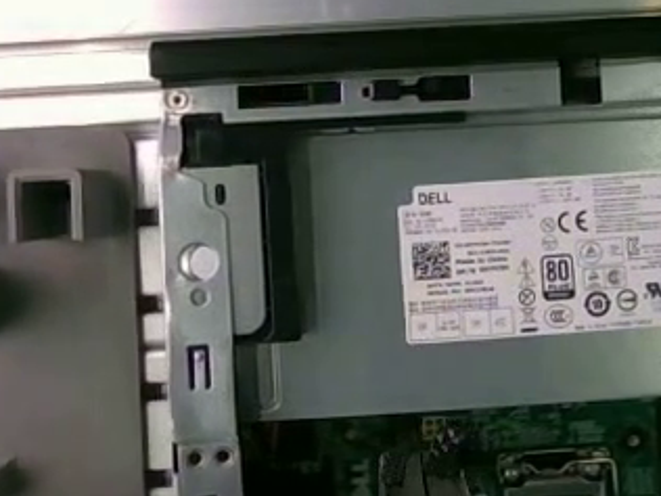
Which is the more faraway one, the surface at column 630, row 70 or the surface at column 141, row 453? The surface at column 141, row 453.
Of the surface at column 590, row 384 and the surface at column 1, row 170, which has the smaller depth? The surface at column 590, row 384.
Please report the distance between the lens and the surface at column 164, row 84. 213mm.
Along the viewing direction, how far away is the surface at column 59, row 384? 385mm.
